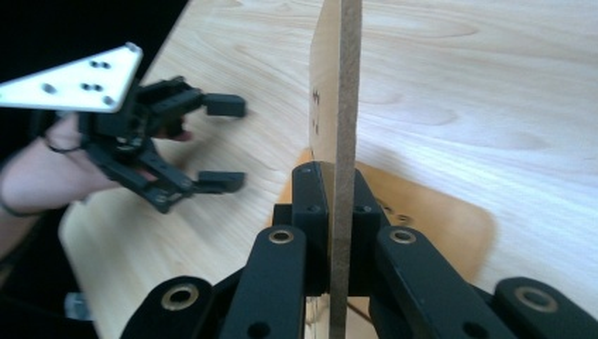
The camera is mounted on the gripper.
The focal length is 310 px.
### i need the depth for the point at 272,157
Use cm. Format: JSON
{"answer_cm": 28.0}

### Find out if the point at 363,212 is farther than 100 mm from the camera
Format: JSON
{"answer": false}

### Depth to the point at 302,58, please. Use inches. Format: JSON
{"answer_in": 11.7}

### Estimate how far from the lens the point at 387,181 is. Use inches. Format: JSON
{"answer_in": 8.0}

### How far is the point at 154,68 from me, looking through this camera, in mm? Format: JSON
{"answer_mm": 463}

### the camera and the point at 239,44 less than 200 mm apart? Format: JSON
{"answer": false}

